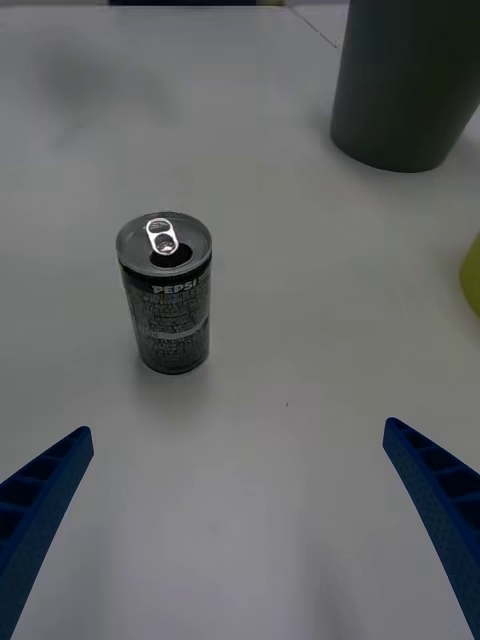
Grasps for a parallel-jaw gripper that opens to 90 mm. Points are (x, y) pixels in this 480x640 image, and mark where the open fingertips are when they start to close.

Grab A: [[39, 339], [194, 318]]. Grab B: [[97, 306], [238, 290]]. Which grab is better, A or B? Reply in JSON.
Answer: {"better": "B", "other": "finger_hits_object"}

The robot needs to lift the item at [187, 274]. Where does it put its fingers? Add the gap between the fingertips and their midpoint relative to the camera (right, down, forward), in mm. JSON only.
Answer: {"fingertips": [[103, 281], [228, 276]], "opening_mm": 74, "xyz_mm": [-41, -26, 235]}

